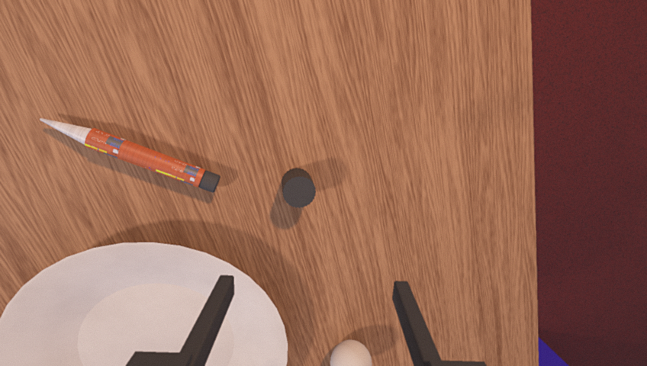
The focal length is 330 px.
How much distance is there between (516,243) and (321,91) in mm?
249

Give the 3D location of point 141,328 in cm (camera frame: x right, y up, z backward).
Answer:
(-15.9, -12.7, -28.9)

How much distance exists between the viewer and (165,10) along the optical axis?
0.224 metres

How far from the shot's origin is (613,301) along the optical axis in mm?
1571

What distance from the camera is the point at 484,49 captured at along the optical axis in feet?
0.880

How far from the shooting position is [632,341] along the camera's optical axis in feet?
5.516

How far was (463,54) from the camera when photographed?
10.50 inches

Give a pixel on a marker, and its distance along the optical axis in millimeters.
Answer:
(139, 155), 236 millimeters

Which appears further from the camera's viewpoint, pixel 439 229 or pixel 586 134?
pixel 586 134

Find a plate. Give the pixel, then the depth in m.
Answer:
(135,310), 0.283 m

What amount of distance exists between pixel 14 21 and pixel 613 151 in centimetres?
174.4

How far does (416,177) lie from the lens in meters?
0.293

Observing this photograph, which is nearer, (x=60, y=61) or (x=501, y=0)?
(x=60, y=61)

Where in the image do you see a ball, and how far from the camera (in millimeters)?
(350, 354), 305 millimeters

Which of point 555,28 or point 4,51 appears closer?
point 4,51

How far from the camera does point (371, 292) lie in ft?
1.056

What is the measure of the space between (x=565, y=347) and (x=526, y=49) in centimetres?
191.3

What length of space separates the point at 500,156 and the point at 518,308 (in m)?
0.179

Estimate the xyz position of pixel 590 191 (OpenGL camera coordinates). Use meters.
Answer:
(1.096, -0.036, -1.355)

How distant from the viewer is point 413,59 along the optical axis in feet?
0.857

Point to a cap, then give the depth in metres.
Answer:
(297,187), 0.251 metres
